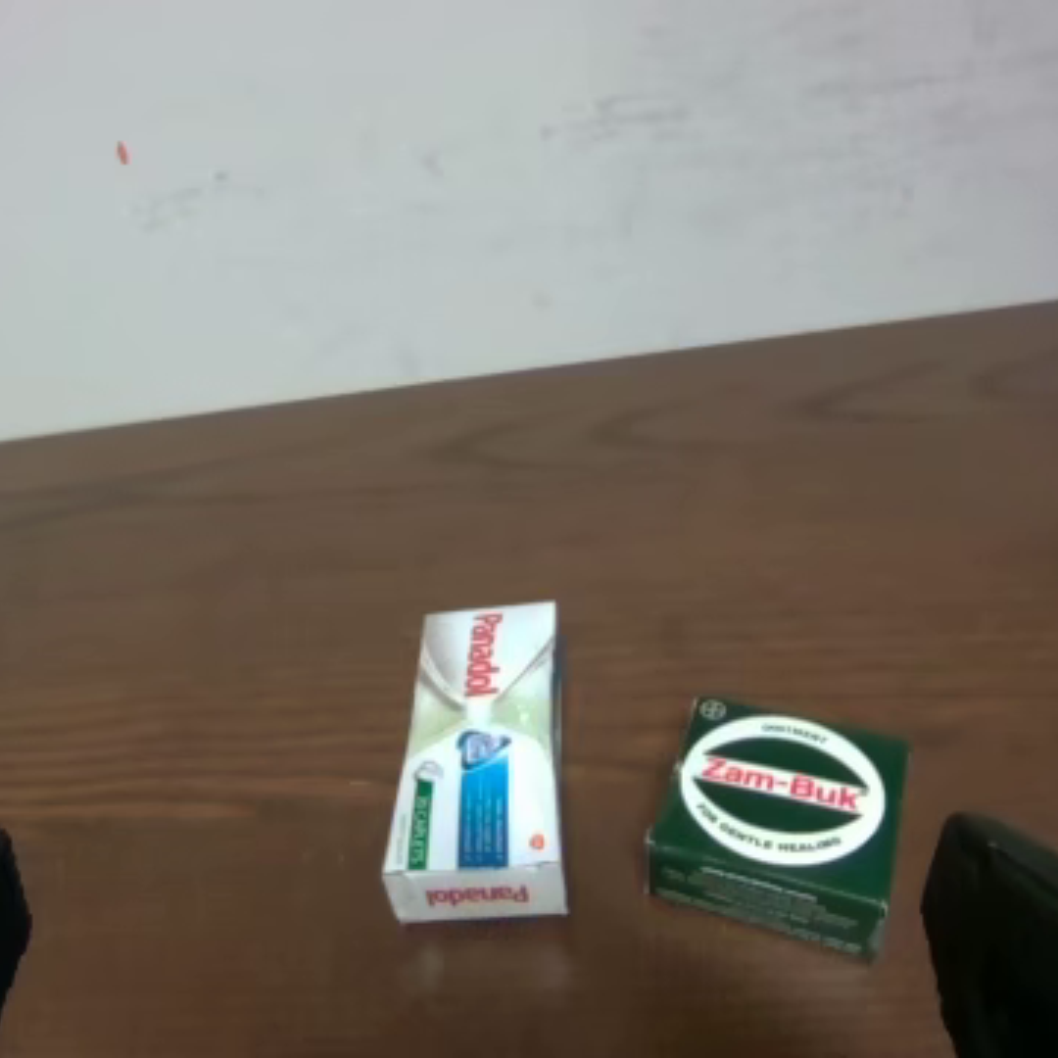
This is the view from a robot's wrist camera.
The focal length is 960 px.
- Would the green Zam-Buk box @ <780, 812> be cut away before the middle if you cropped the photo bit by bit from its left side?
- no
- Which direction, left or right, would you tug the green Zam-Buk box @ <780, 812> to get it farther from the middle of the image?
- right
